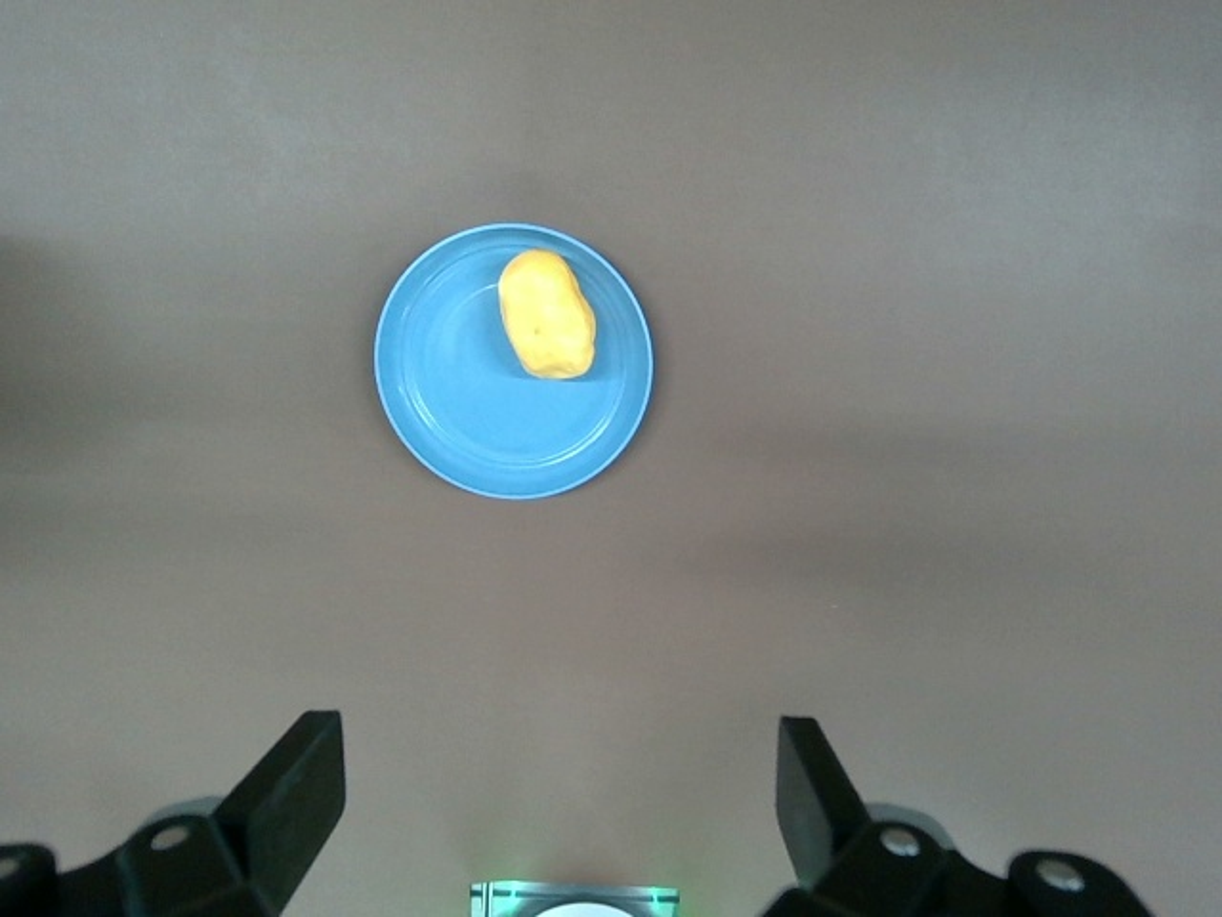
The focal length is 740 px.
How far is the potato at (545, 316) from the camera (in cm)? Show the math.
Real size ~ 9.1 cm
Opposite edges: (516, 256), (576, 377)
Size in pixels = sqrt((576 - 516)**2 + (377 - 256)**2) = 135 px
Distance = focal length * real size / size in pixels = 740 * 9.1 / 135 = 49.9 cm
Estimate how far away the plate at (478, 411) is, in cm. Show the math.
Real size ~ 20.0 cm
Opposite edges: (414, 261), (612, 460)
Size in pixels = sqrt((612 - 414)**2 + (460 - 261)**2) = 281 px
Distance = focal length * real size / size in pixels = 740 * 20.0 / 281 = 52.7 cm
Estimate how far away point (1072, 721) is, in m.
0.65
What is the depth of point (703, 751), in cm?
64.5
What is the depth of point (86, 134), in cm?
50.3
